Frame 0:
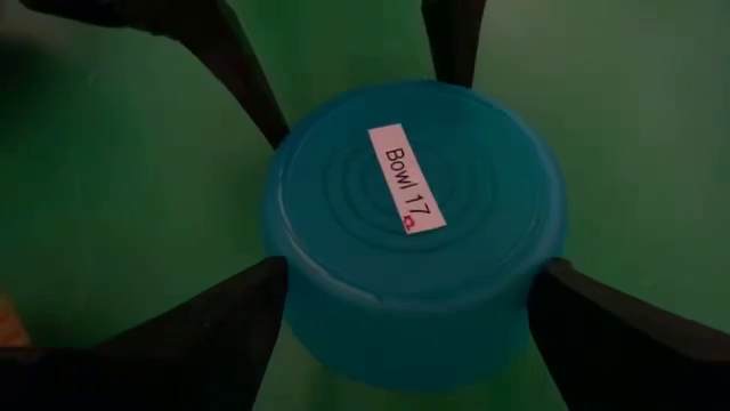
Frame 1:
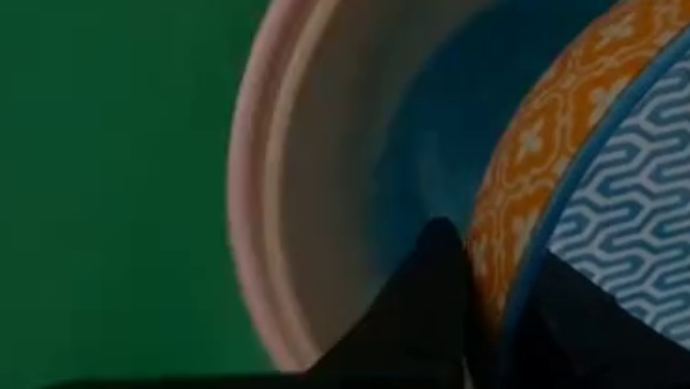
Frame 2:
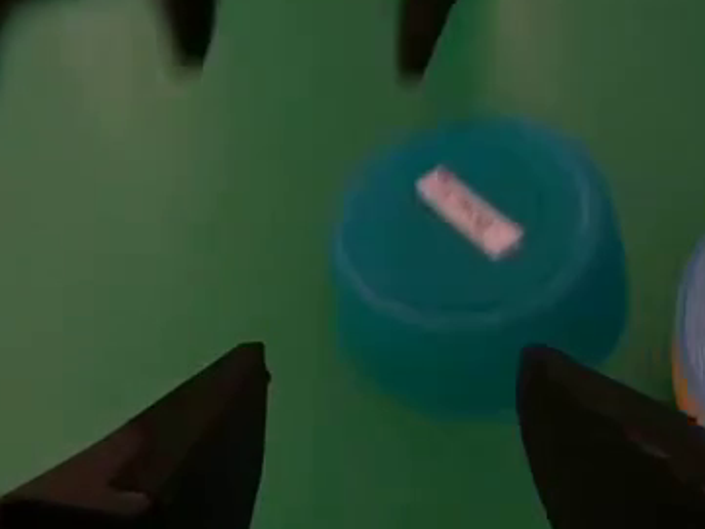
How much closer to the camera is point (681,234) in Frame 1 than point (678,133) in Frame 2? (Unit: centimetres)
16.1

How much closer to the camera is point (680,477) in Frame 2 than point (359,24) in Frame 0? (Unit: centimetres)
16.7

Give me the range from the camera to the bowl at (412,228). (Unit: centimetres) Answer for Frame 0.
10.1

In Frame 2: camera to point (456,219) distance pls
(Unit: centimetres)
21.6

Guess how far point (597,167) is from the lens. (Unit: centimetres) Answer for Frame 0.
16.1

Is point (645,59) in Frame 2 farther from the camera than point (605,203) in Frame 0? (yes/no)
yes

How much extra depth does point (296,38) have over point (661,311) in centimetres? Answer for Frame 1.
2.2

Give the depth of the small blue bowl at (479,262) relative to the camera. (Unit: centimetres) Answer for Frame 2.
20.5

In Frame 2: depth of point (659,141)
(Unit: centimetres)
27.5

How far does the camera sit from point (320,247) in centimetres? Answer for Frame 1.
16.1

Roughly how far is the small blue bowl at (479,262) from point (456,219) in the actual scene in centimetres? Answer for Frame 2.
1.9

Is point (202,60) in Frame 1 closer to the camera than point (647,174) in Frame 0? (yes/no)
no

